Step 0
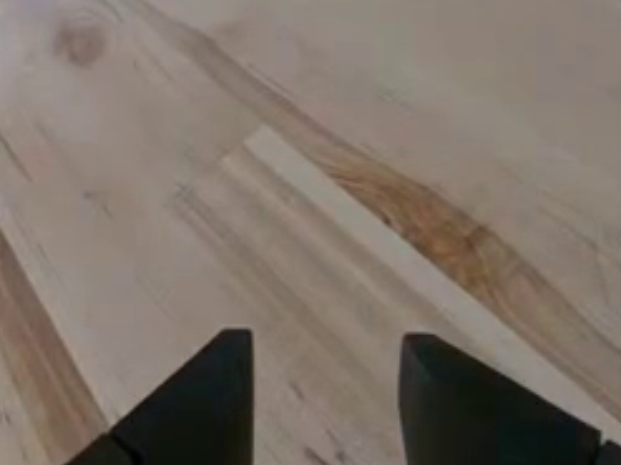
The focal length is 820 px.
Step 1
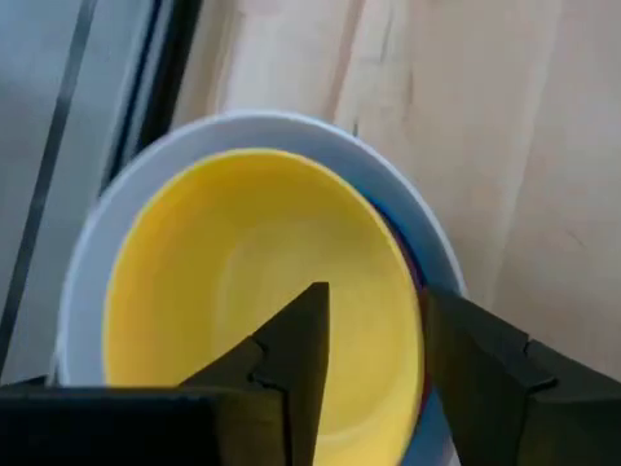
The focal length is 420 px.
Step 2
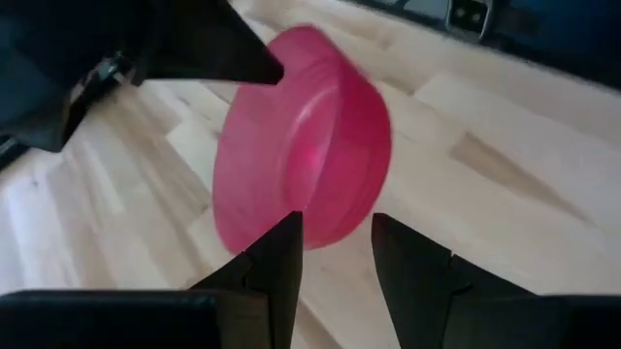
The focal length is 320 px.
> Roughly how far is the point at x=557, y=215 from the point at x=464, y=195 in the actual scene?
70 mm.
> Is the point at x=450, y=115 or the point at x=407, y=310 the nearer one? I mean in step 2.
The point at x=407, y=310.
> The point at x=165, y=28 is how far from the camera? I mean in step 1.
193 mm.
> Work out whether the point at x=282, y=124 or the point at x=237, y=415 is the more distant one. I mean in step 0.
The point at x=282, y=124.
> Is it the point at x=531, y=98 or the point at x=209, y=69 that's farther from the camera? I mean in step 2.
The point at x=531, y=98.
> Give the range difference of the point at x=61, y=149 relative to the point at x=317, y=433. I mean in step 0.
105 mm.
